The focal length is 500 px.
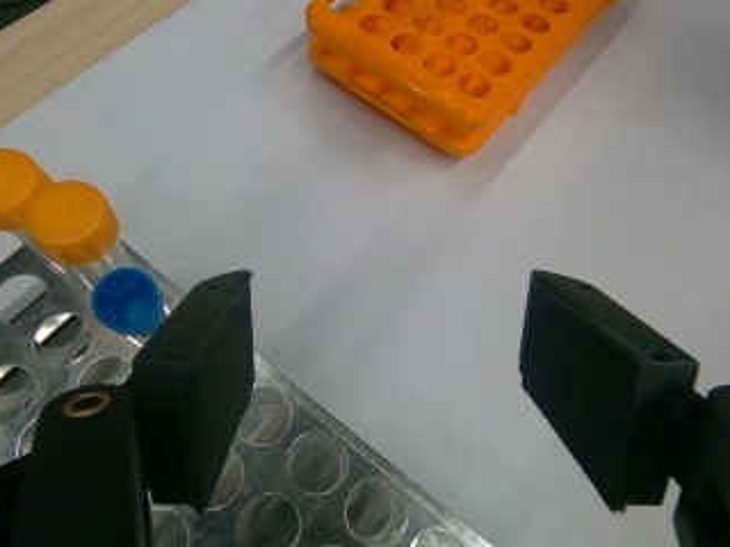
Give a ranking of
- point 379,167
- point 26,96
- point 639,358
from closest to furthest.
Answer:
1. point 639,358
2. point 379,167
3. point 26,96

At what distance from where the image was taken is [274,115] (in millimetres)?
303

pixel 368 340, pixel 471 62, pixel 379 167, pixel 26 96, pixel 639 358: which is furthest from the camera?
pixel 26 96

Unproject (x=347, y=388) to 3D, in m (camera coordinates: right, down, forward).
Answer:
(-0.008, 0.055, 0.238)

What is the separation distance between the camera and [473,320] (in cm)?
26.0

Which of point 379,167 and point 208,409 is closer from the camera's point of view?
point 208,409

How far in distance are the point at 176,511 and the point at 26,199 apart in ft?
0.32

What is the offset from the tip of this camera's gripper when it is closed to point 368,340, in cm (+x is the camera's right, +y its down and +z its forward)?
(-0.4, 2.7, 13.6)

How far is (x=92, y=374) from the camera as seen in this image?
0.16m

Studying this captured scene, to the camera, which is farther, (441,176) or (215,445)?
(441,176)

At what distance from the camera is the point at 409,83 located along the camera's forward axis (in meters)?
0.27

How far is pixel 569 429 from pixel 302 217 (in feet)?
0.69

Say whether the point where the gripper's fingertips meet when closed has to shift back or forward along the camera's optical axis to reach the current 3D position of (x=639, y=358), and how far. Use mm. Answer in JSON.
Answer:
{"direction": "back", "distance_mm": 42}

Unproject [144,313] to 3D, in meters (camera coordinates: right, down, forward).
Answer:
(-0.055, 0.010, 0.121)

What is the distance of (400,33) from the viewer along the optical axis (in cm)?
27.5

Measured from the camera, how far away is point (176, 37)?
32.2cm

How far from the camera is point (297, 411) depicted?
16.2 cm

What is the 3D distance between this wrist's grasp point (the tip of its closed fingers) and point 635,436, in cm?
5.5

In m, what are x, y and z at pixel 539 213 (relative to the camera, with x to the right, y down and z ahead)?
(0.101, -0.035, 0.293)

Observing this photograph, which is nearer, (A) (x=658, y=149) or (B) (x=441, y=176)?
(B) (x=441, y=176)

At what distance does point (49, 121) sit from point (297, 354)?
20.7cm

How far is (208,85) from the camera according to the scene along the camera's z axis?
1.010 feet

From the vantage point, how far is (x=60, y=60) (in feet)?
1.09

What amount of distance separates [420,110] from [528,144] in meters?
0.08

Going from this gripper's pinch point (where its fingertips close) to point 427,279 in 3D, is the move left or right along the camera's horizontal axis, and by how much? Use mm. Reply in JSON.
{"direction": "right", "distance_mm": 28}

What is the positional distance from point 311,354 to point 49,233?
142mm

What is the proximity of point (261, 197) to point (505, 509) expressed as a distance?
0.656ft
